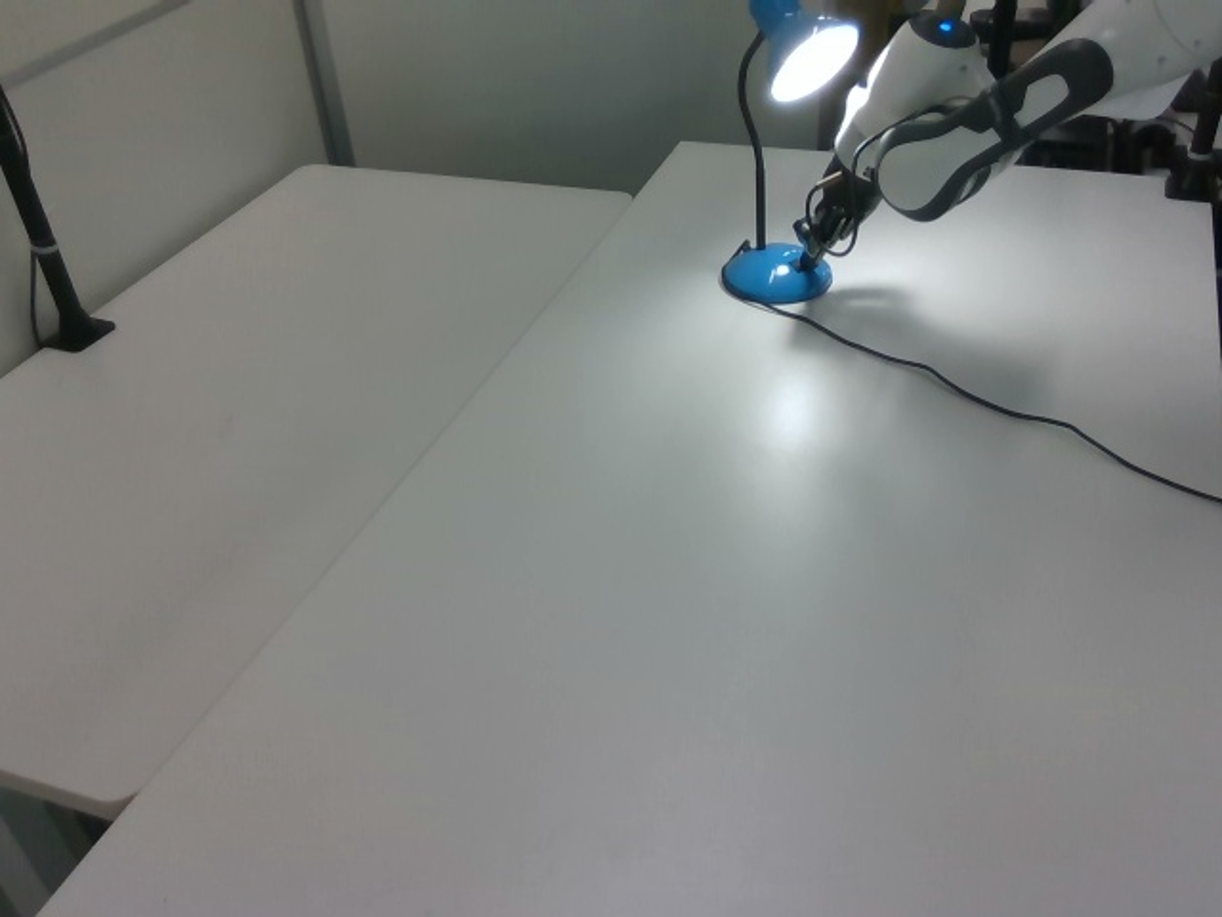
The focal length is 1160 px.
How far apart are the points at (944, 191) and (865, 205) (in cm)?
20.6
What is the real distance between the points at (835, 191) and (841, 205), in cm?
1.8
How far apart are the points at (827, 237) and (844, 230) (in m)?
0.025
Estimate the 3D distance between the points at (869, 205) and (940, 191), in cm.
20.6
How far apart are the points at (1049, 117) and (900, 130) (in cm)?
15.2
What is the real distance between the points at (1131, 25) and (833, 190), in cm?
40.0
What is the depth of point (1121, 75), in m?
1.020
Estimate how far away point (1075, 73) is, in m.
1.025
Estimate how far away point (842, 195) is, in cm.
134.3
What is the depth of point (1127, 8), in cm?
100.1
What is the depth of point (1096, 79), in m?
1.020
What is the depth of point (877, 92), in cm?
123.5
